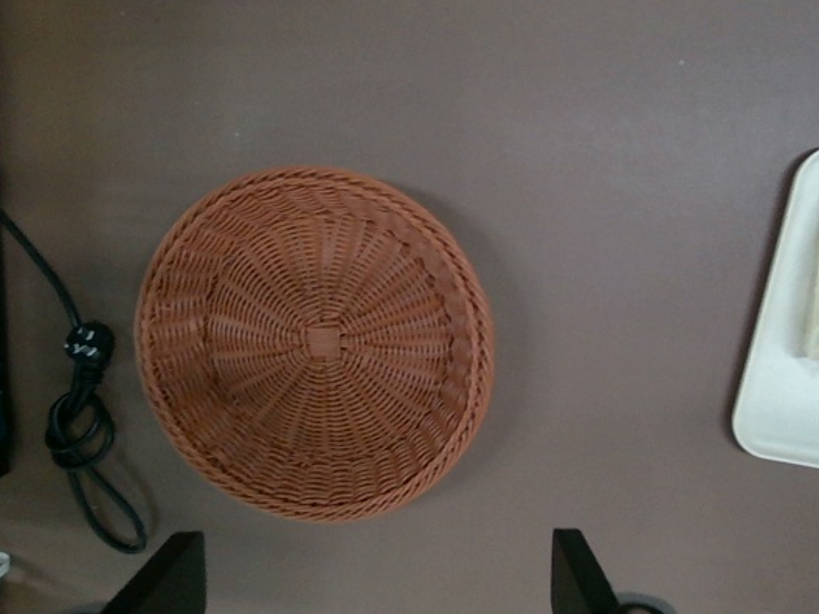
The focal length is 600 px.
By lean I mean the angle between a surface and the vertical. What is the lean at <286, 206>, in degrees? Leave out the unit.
31
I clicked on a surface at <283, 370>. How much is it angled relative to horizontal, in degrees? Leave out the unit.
1
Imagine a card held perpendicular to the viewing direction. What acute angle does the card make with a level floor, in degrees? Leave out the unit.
14
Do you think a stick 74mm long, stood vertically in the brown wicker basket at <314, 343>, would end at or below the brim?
no
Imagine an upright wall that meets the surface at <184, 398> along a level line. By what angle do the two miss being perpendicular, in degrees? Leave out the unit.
57
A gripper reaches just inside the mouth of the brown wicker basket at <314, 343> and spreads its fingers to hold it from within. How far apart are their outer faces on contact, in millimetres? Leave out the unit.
273
